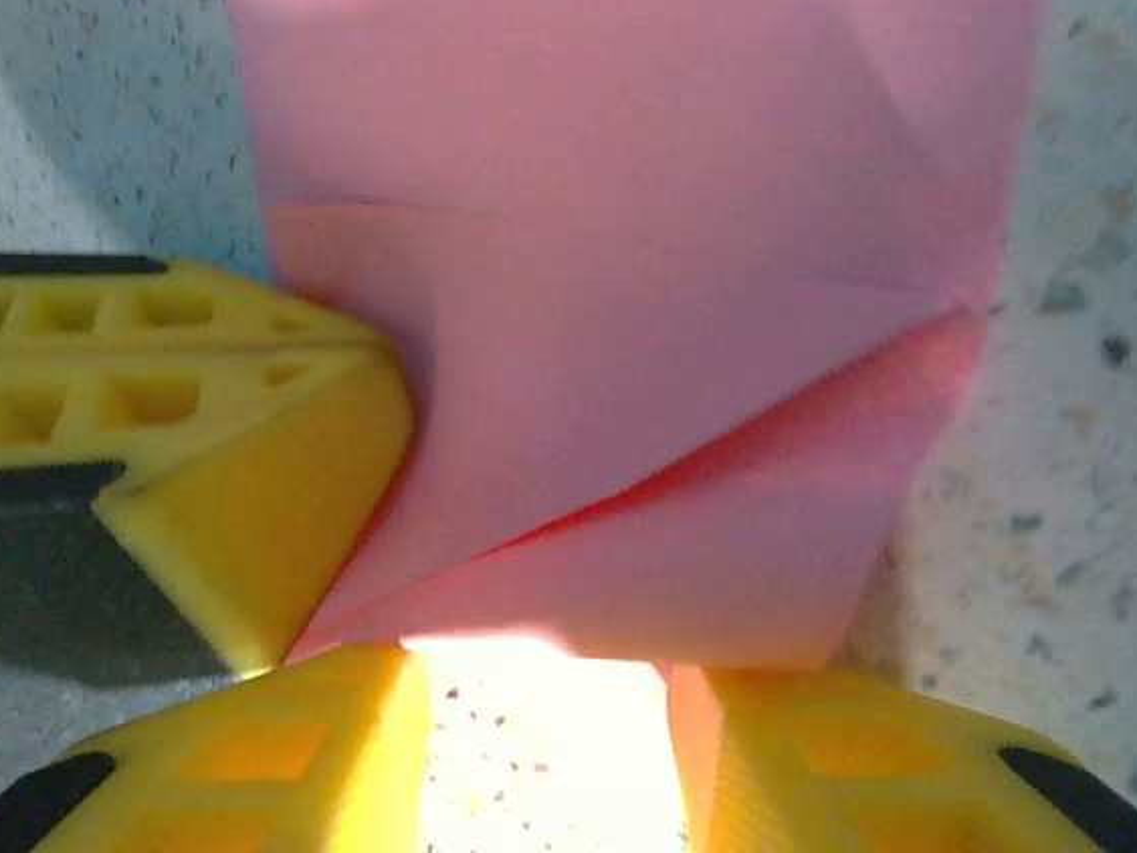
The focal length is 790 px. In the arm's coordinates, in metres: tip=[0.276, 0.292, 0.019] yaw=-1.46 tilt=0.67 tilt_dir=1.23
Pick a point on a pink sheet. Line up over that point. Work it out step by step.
Pink sheet: at (653, 154)
Going straight down, the gripper lands at: (584, 643)
Error right in the image ≈ 0.010 m
Error up in the image ≈ 0.058 m
Image right, in the arm's axes = (cos(yaw), sin(yaw)) = (cos(-1.46), sin(-1.46)) = (0.111, -0.994)
Image up, in the arm's axes = (-sin(yaw), cos(yaw)) = (0.994, 0.111)
Move = error right × image right + error up × image up = 0.010 × (0.111, -0.994) + 0.058 × (0.994, 0.111) = (0.059, -0.004) m
Target = tip + move = (0.276, 0.292) + (0.059, -0.004) = (0.335, 0.288) m
Distance to move = √(0.059² + (-0.004)²) = 0.059 m
Lined up before the move (within 0.02 m)? 0.059 ≥ 0.02, so no
